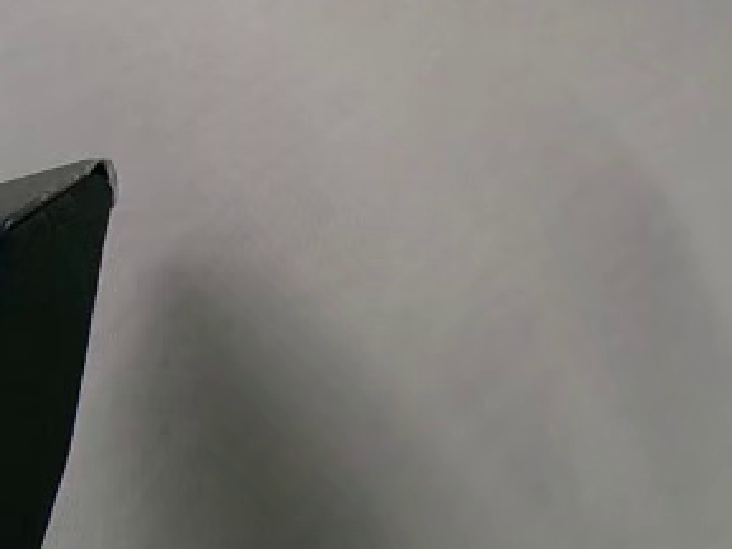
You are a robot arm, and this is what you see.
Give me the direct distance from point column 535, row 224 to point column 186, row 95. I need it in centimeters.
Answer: They're about 4.9 centimeters apart.
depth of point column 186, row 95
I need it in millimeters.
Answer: I'd say 129 millimeters.
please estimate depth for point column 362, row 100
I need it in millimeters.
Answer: 135 millimeters from the camera.
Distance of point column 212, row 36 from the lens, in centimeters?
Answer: Estimated at 13.3 centimeters.
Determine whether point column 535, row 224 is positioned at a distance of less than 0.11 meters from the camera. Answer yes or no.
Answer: No
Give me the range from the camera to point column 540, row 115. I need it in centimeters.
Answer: Approximately 14.1 centimeters.
